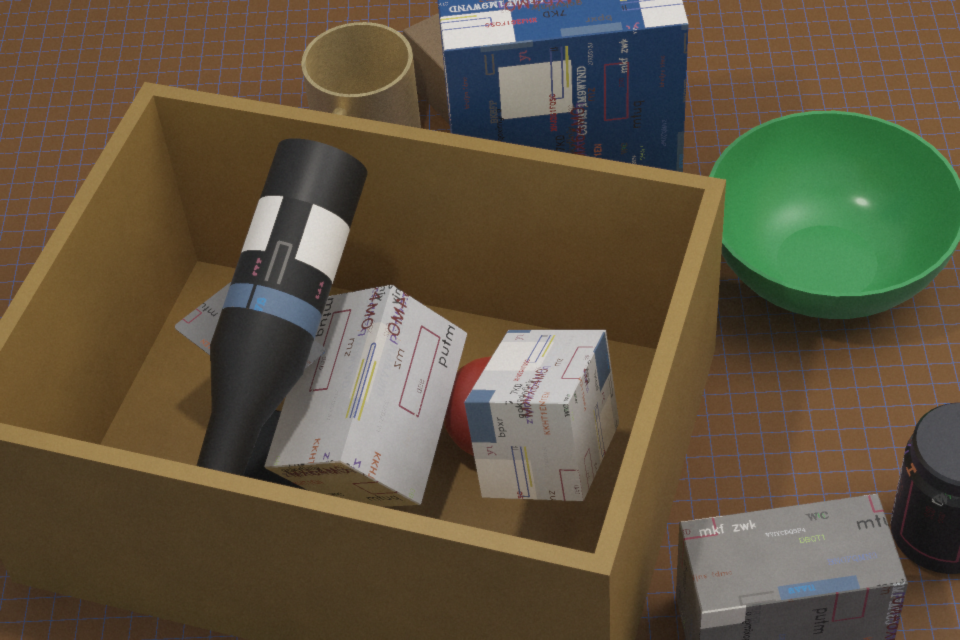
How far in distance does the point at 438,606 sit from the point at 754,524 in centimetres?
19.4

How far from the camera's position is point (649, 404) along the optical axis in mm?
1014

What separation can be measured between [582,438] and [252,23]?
0.61m

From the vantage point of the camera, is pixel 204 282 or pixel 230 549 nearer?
pixel 230 549

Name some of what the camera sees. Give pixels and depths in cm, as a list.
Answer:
- box (543, 415): 104.0 cm

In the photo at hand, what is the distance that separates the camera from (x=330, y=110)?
1.33 m

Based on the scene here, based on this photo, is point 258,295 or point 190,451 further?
point 190,451

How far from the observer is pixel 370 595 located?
40.80 inches

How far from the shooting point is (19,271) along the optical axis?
1.34 m

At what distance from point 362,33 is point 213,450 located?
42.9 cm

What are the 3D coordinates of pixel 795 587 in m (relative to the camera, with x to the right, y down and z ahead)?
(0.181, 0.154, 1.029)

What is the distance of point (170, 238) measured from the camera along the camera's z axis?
1.28m

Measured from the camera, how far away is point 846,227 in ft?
4.32

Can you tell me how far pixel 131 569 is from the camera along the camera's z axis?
1101mm

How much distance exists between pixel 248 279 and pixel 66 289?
5.04 inches

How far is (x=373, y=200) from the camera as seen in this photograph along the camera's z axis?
1223 mm

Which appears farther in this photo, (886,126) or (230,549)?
(886,126)

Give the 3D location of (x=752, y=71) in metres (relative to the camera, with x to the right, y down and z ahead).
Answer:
(0.219, -0.199, 1.437)
